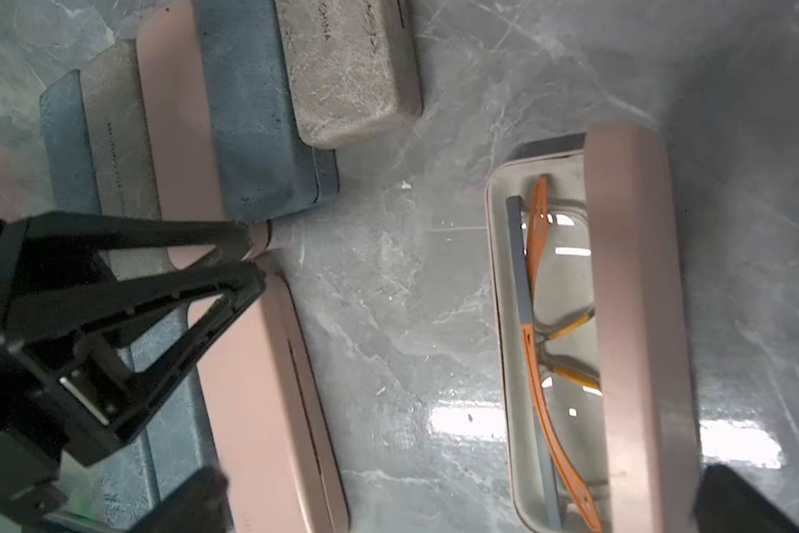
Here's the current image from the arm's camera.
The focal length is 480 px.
The side-to-side move that centers the gripper on the beige case at column 630, row 434 is 5.2 cm to the right.
Along the tool axis, the beige case at column 630, row 434 sits beyond the tool tip by 3.5 cm.
